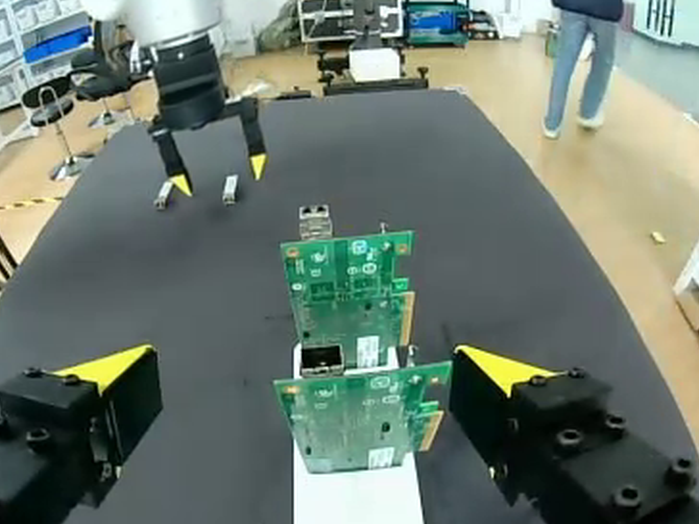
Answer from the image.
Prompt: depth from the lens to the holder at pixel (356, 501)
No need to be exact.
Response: 23 cm.

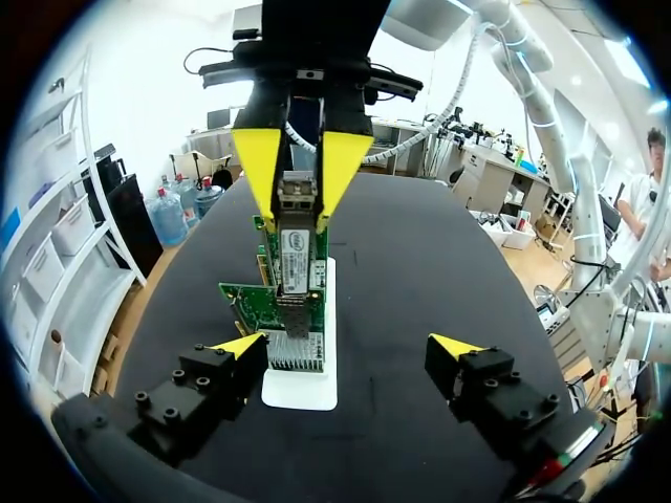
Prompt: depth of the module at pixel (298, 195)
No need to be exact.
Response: 8 cm.

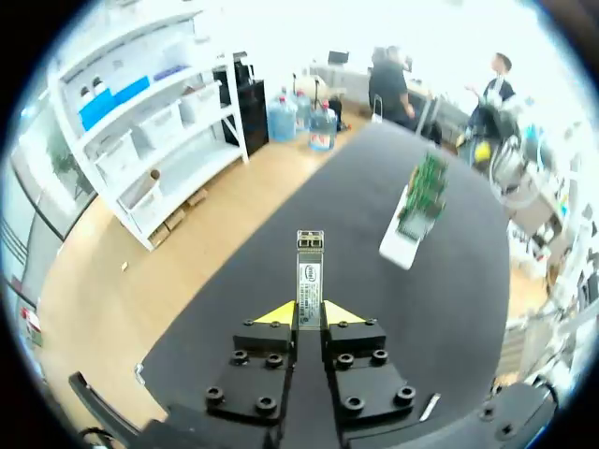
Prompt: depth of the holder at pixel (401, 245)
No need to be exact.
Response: 39 cm.

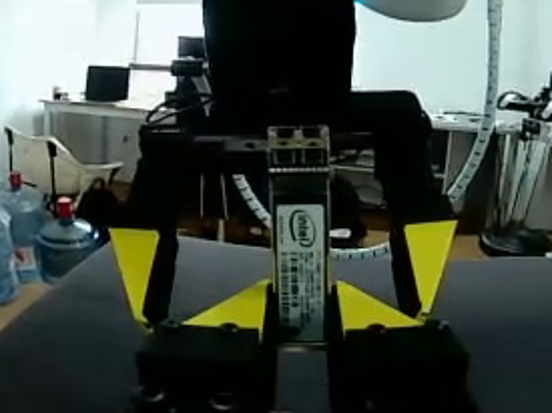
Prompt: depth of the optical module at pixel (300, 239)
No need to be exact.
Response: 11 cm.

